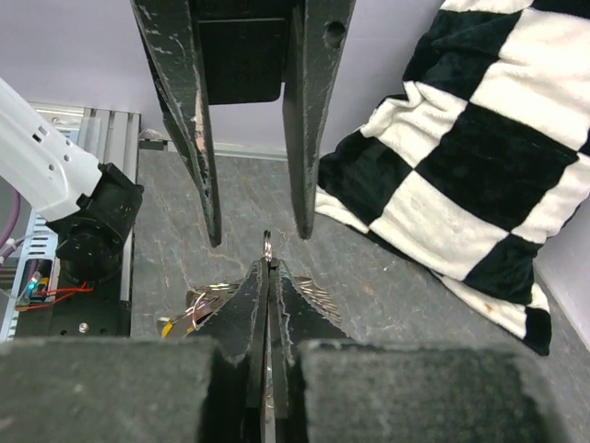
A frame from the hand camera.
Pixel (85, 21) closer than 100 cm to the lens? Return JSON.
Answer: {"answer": true}
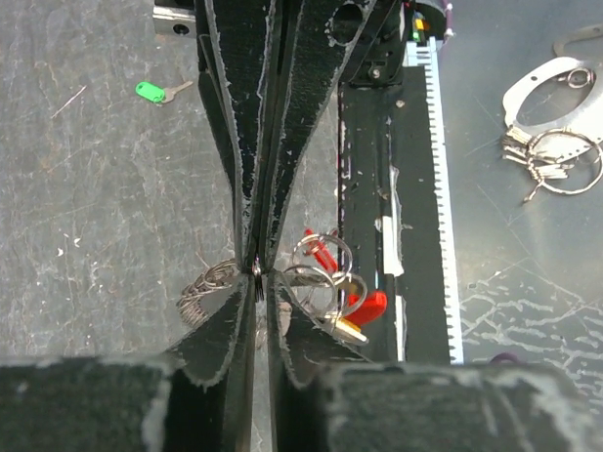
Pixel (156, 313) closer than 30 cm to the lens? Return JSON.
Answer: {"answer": false}
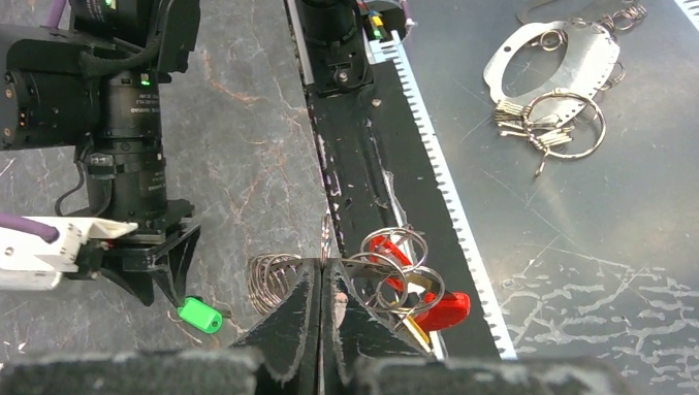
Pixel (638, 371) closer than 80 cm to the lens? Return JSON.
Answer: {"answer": true}
